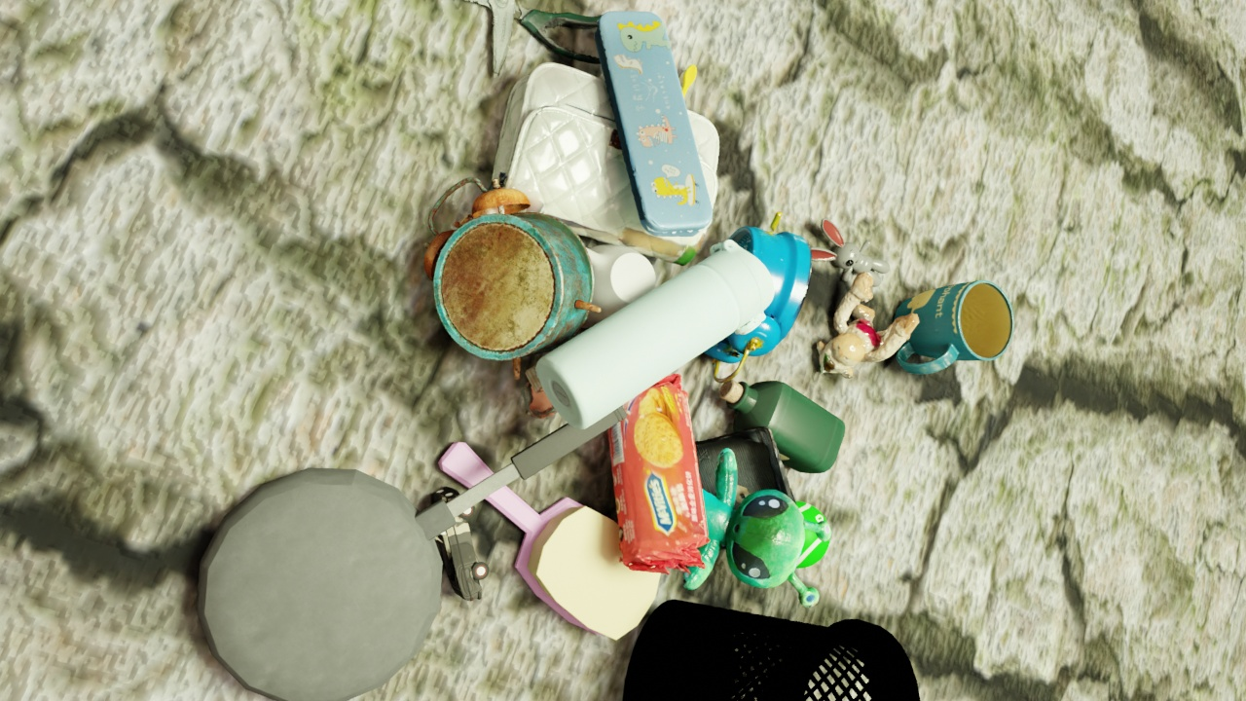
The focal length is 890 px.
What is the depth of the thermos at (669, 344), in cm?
72.2
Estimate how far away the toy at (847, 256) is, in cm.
94.9
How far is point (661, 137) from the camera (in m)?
0.73
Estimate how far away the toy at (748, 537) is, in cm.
81.0
